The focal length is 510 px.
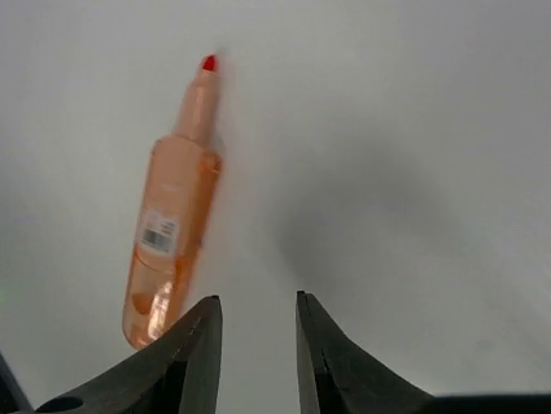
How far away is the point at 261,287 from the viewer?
0.188 metres

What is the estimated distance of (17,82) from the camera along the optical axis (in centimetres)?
24.4

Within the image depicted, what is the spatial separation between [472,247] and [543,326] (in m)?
0.030

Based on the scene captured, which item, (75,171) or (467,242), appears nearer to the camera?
(467,242)

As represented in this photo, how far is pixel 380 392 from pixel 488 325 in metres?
0.092

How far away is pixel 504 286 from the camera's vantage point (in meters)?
0.151

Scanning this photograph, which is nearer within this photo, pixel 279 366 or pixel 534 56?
pixel 534 56

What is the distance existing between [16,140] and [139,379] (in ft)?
0.657

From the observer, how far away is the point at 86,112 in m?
0.225

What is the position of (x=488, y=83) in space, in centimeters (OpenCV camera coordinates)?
(6.3, -3.6, 15.3)

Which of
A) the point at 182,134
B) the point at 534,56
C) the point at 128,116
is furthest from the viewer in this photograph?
the point at 128,116

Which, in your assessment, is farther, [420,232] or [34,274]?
[34,274]

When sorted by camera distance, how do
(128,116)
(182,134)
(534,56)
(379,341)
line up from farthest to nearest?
(128,116) → (182,134) → (379,341) → (534,56)

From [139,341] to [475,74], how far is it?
15.0 cm

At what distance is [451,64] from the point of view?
0.157 m

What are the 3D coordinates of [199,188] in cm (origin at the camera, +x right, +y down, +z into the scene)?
(-2.8, -0.6, 18.5)

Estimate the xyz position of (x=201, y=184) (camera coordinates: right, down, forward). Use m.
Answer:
(-0.027, -0.008, 0.185)

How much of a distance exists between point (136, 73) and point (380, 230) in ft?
0.388

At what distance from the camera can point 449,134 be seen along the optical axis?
0.158 metres

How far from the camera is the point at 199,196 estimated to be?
186mm

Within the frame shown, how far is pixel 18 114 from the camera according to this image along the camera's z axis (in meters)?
0.245

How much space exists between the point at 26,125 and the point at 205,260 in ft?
0.379

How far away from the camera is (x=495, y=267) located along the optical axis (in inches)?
6.01
